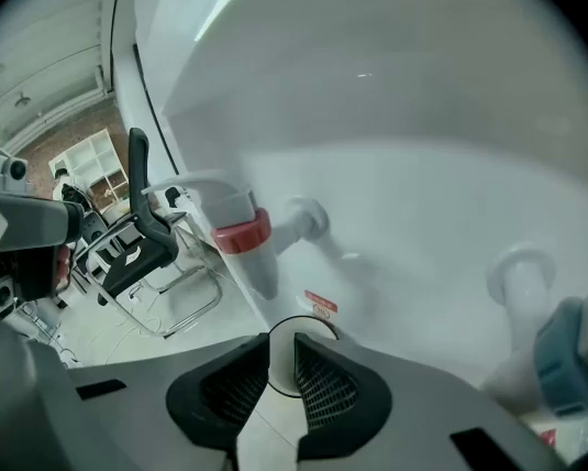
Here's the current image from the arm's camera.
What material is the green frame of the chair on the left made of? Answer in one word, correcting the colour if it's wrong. Silver
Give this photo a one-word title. Gripper
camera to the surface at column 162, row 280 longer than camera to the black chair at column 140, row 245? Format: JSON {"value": true}
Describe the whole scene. A gripper with two black ribbed fingers points toward a glossy white surface with white pegs sticking out of it. A white cup-like object with a red band is by one peg, and a bluish object is at the right edge. On the left, the room opens up to show a black chair with a metal frame, white shelving and a brick wall.
